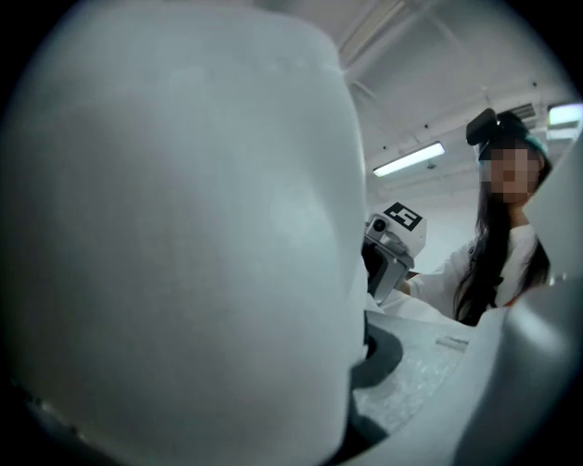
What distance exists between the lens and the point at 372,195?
3.225 meters

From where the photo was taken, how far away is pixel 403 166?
173.9 centimetres

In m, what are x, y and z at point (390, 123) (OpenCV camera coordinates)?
(1.601, -1.779, 1.635)

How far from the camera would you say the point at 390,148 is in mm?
2082

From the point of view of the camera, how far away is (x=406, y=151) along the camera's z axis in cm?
194.9

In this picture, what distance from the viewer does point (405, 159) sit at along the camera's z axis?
1.617 metres

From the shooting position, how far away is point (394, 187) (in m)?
2.996

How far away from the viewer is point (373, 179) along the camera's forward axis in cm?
304.7

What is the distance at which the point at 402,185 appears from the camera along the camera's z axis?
9.115 ft

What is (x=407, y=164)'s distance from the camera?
5.478ft
